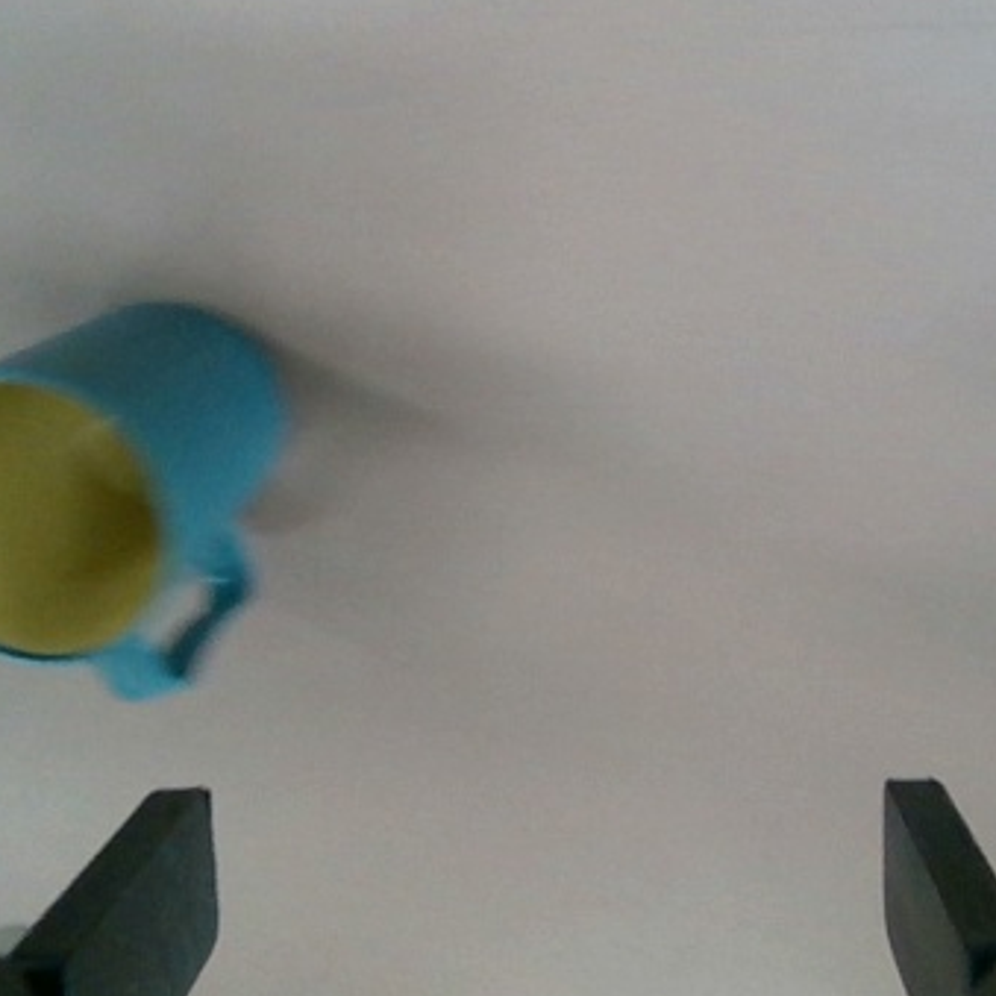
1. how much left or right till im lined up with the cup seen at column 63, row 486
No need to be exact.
6 inches left.
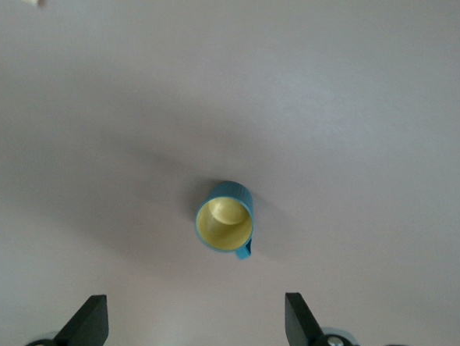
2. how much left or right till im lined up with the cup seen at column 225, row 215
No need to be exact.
1 inch right.
